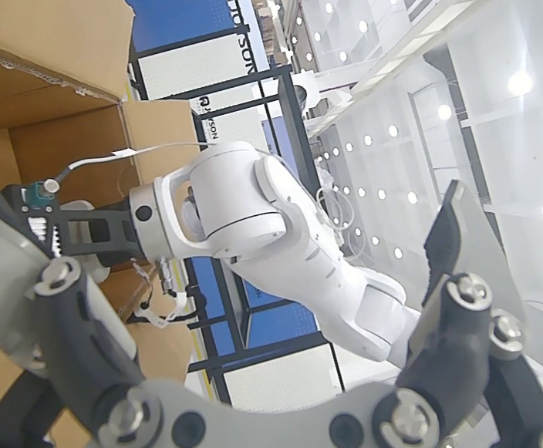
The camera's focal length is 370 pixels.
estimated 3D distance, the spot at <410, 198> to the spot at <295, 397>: 405 cm
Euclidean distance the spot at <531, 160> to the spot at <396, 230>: 259 cm
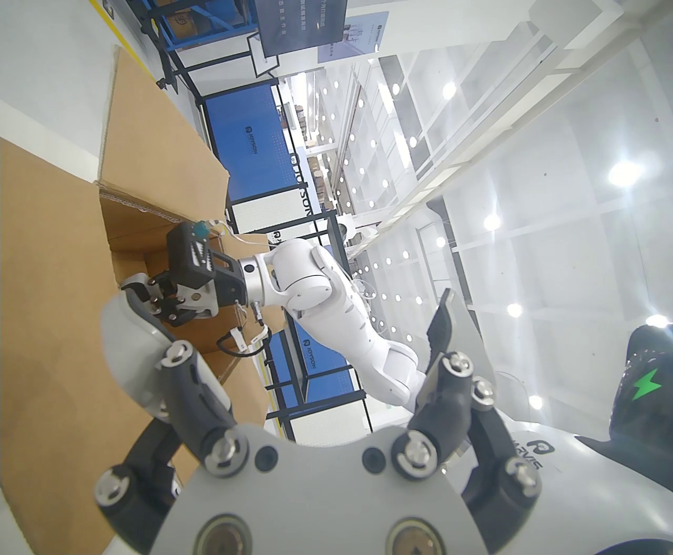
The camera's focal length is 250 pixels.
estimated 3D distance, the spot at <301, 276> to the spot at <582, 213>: 462 cm
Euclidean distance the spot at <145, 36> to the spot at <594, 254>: 565 cm
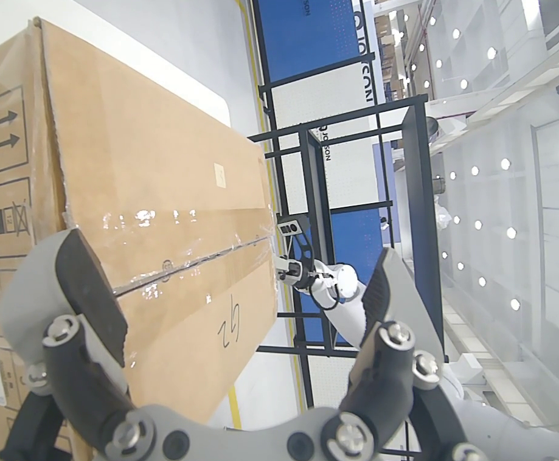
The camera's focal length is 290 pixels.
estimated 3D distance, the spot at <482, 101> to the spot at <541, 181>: 126 cm
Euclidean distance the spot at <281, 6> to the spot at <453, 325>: 510 cm
